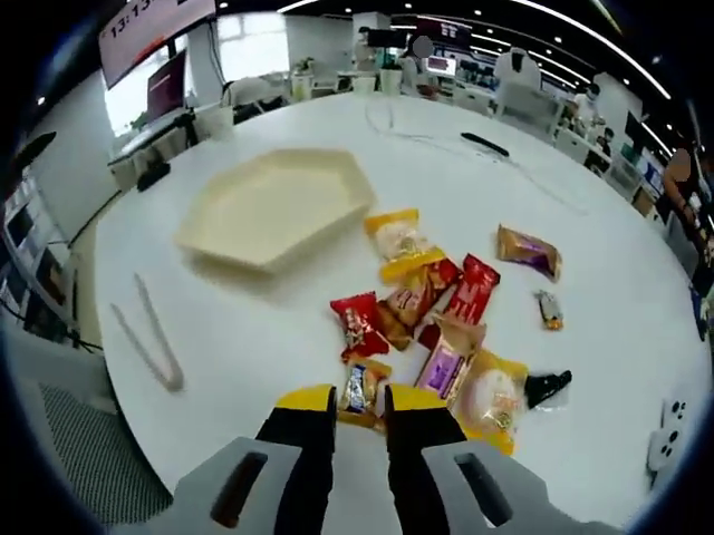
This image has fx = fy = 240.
**Question:** camera distance: the black remote near (488, 143) less than the black clip near (547, 388)?
1) Yes
2) No
**Answer:** 2

**Question:** What distance separates the cream hexagonal plate near (273, 206) from the camera?
1) 494 millimetres
2) 116 millimetres
3) 56 millimetres
4) 239 millimetres
**Answer:** 4

**Question:** The small packet near (357, 387) vs the spot at (425, 90), which is nearer the lens?
1) the spot at (425, 90)
2) the small packet near (357, 387)
**Answer:** 2

**Question:** Depth of the spot at (392, 258) from the viewer?
1) 271 millimetres
2) 184 millimetres
**Answer:** 2

**Question:** Work out how far the spot at (223, 350) is from the camera's viewpoint.
1) 144 millimetres
2) 95 millimetres
**Answer:** 1

